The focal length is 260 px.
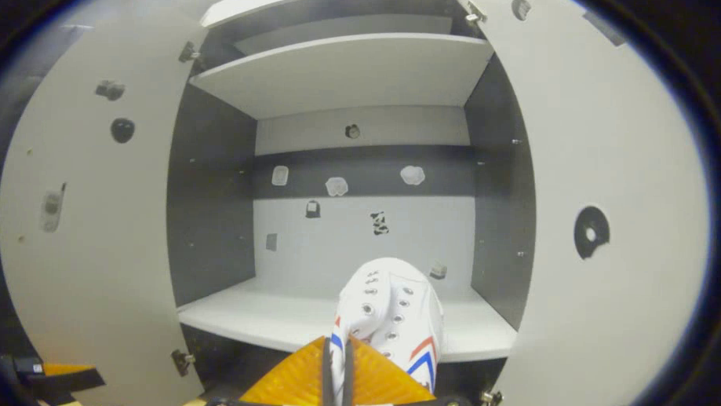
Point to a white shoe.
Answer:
[391,312]

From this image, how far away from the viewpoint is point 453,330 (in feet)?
0.89

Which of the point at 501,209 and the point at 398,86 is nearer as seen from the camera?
the point at 501,209

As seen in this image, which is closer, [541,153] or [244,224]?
[541,153]

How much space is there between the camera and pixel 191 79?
325mm

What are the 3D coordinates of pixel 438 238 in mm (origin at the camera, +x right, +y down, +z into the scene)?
(161, 77, 489)

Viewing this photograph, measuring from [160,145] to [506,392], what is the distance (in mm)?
580

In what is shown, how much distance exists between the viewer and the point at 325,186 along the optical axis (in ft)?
1.72

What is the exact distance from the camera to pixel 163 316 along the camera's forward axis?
235mm

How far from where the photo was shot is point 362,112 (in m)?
0.53

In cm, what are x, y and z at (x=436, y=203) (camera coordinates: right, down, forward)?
(15.5, -0.3, 49.5)

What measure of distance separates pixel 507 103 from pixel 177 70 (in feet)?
1.64

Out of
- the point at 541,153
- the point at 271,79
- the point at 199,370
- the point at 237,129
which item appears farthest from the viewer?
the point at 237,129

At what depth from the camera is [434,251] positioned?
1.601 ft

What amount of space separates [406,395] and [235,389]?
432 millimetres

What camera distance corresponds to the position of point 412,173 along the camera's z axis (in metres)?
0.51

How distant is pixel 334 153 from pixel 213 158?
24.8 centimetres

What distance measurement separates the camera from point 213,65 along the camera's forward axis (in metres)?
0.37
